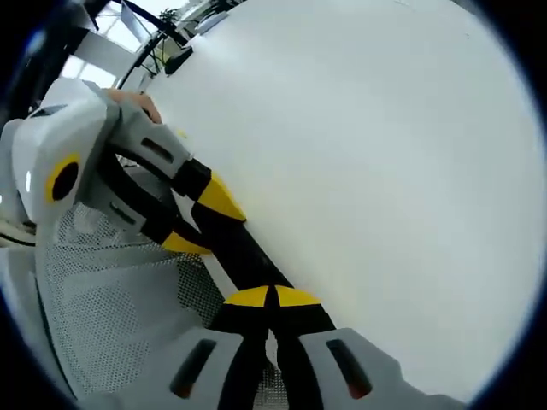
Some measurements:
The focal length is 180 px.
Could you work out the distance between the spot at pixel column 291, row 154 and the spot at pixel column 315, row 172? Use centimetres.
They're about 2.8 centimetres apart.
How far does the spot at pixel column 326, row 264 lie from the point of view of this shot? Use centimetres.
I'd estimate 12.4 centimetres.
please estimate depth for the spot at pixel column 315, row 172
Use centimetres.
Maybe 13.9 centimetres.
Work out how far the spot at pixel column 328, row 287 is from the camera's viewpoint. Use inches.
4.7 inches.
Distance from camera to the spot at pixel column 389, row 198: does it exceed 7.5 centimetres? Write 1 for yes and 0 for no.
1
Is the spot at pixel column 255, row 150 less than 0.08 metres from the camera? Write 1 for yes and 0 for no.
0
